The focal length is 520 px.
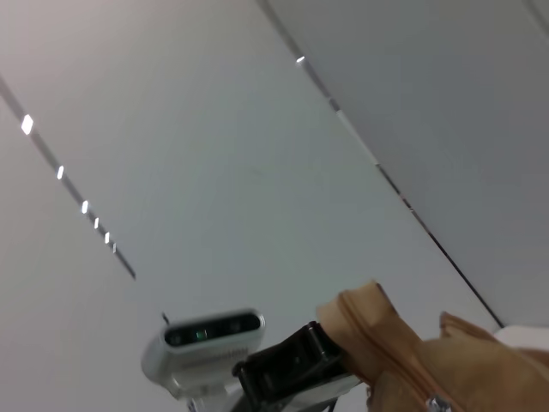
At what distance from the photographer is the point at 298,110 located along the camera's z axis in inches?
33.33

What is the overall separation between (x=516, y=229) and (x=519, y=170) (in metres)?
0.10

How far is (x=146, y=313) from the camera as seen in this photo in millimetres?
760

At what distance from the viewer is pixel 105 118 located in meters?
0.80

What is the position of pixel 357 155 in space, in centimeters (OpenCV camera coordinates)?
(12.6, -8.4, 85.0)

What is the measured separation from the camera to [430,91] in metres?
0.65

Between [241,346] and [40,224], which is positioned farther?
[40,224]

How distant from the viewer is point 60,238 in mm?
759

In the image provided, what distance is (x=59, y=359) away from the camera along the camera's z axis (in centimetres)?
73.3

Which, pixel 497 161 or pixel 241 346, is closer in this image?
pixel 241 346

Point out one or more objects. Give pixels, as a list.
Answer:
- bag (412,361)

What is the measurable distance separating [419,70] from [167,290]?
18.25 inches

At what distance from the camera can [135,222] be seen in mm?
778

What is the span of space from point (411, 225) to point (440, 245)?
5.6cm

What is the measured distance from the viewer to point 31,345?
731mm

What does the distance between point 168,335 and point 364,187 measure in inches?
20.62

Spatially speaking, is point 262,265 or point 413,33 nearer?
point 413,33

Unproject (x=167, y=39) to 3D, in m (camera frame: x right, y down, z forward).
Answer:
(-0.178, -0.265, 0.829)
